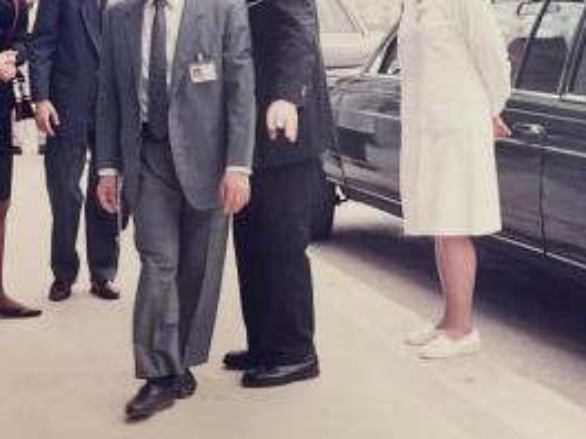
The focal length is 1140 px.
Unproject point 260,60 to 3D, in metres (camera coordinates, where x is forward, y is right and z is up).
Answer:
(4.19, -0.12, 0.58)

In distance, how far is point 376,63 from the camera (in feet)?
22.4

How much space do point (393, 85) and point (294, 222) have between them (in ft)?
7.72

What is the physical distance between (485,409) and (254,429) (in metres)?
0.84

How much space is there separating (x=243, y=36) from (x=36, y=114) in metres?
1.41

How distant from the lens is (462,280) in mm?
4975

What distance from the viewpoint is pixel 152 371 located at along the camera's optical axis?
391cm

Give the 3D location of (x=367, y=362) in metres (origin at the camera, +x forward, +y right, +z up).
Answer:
(4.57, 0.28, -0.55)

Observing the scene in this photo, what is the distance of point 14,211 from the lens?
7458 mm

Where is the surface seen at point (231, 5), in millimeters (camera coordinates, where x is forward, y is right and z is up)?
(3916, -209, 740)

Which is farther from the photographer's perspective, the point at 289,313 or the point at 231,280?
the point at 231,280

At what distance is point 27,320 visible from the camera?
4987 mm

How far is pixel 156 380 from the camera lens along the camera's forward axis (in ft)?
13.0

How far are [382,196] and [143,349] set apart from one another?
2.90m

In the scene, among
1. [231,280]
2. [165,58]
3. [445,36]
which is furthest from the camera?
[231,280]

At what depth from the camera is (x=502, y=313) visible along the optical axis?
5896mm

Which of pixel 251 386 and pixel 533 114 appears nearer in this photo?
pixel 251 386

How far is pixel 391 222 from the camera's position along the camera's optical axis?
8.17 meters

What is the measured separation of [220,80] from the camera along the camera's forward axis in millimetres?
3953

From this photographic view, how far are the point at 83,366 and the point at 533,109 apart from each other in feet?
7.80

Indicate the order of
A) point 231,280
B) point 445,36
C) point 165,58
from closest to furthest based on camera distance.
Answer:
point 165,58
point 445,36
point 231,280

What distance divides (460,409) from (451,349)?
2.92 ft

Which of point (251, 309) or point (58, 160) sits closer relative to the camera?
point (251, 309)
